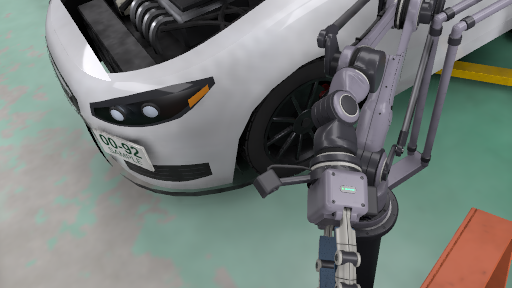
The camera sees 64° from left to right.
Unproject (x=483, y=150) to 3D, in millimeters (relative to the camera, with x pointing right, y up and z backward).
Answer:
(1174, -34, -2117)

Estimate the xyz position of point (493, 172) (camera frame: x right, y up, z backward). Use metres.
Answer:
(1.167, -0.140, -2.016)

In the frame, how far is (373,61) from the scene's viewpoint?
56.0cm

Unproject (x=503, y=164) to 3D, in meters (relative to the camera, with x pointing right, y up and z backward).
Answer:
(1.231, -0.102, -2.041)

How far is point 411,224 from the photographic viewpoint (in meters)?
1.882

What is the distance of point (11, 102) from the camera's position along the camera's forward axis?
299.2 centimetres

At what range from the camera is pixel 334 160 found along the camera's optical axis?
0.480 metres

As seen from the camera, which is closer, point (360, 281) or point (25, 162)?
point (360, 281)

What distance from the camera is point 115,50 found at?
1.976 m

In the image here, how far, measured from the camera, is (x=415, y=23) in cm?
77.0

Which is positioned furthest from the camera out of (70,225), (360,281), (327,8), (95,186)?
(95,186)

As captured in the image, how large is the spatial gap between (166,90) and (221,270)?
0.846 meters

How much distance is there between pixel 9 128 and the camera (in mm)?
2782

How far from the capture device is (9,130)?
276.6 centimetres

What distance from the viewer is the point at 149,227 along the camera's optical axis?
81.34 inches

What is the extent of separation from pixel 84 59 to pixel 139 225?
2.785ft

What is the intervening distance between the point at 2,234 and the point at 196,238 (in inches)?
41.85

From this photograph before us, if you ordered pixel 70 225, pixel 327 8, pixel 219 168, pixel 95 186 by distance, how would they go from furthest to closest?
1. pixel 95 186
2. pixel 70 225
3. pixel 219 168
4. pixel 327 8

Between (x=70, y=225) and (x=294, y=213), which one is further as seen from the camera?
(x=70, y=225)

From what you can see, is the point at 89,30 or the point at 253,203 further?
the point at 89,30

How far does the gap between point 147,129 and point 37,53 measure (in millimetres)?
2361

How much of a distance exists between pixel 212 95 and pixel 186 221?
2.527 feet

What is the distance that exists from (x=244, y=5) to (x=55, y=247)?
5.118 feet
